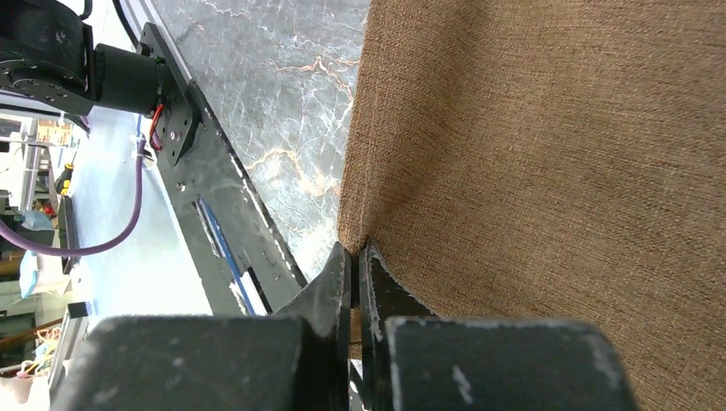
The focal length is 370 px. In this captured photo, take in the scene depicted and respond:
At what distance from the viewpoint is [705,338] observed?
4.40 inches

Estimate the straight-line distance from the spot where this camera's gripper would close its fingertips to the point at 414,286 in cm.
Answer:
2.8

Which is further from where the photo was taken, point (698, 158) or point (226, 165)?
point (226, 165)

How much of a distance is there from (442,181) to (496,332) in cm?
12.1

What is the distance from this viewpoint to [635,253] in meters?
0.122

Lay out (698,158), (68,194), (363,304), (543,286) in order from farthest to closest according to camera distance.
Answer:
1. (68,194)
2. (543,286)
3. (698,158)
4. (363,304)

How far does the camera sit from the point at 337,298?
0.088 m

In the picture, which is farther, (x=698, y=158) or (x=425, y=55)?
(x=425, y=55)

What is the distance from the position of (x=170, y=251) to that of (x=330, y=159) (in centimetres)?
25.8

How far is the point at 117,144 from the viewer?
1.784ft

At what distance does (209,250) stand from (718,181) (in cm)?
34.0

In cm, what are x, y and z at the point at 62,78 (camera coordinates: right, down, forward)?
(-26.3, -11.3, 32.3)

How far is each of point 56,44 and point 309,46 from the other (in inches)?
9.21

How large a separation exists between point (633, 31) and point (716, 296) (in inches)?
3.44

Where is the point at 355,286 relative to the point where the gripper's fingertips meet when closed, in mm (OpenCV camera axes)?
(0, 6, -45)

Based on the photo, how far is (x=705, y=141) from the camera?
0.111 meters

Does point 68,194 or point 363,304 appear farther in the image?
point 68,194

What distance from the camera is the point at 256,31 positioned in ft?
0.982

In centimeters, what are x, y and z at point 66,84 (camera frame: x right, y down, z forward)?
(-26.2, -10.9, 32.6)

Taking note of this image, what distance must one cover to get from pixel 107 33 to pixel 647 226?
2.434 ft

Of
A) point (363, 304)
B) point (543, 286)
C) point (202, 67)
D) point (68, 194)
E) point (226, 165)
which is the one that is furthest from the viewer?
point (68, 194)

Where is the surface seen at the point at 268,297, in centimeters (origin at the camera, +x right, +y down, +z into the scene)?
(-7.0, 6.9, 28.0)

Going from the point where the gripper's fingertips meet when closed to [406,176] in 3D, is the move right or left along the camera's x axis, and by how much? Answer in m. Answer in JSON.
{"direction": "right", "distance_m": 0.019}

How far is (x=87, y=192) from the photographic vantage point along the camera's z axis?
2.170 ft

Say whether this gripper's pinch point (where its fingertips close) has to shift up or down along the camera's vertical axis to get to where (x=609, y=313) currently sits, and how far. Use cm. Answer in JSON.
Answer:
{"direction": "down", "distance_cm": 2.0}

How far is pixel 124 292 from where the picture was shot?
0.503 metres

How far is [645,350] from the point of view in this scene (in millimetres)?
121
